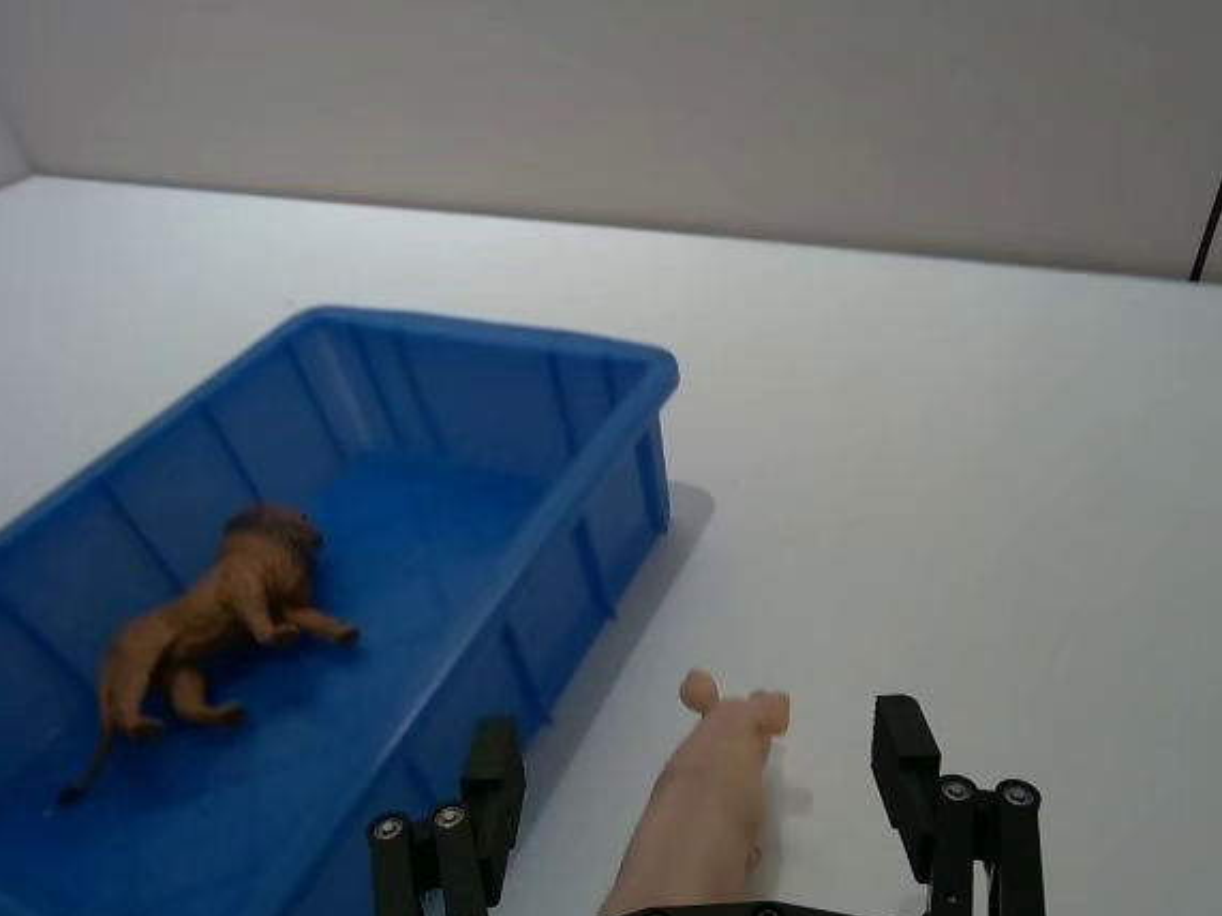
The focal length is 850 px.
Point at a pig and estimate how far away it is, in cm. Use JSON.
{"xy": [709, 803], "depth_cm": 20.0}
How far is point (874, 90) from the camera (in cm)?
44.2
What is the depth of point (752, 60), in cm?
45.7
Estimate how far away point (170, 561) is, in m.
0.314
